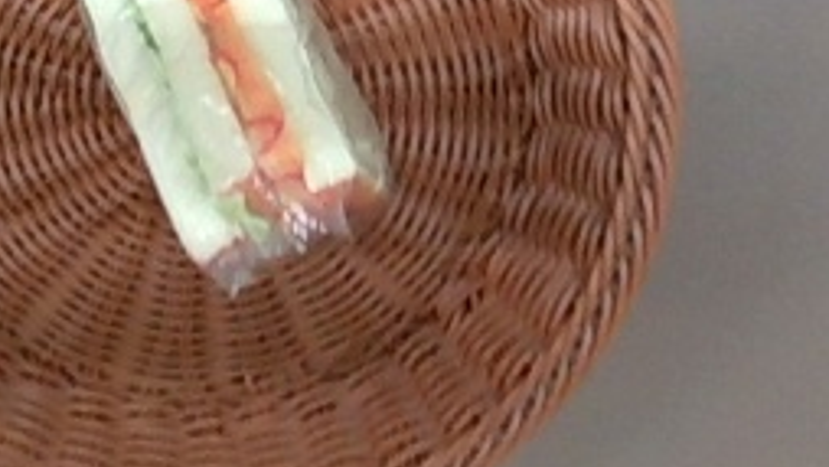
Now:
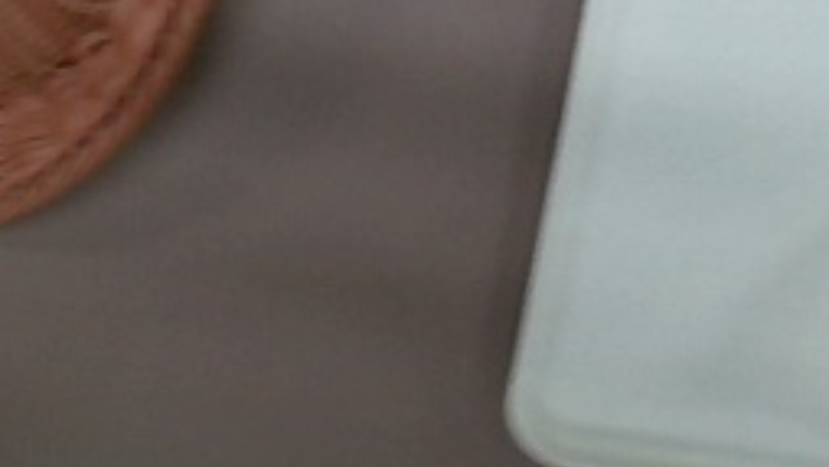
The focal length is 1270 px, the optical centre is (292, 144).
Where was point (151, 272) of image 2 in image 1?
out of view
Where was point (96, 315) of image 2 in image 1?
out of view
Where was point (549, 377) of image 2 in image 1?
out of view
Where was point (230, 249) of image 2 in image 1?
out of view
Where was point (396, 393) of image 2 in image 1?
out of view
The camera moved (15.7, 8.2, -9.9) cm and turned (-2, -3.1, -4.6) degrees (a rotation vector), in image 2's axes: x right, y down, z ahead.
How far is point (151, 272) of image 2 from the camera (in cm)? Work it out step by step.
In image 1: out of view, so can't triangulate
Depth by eye ≈ 56.5 cm
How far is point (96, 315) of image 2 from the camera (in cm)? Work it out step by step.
In image 1: out of view, so can't triangulate
Depth by eye ≈ 57.4 cm
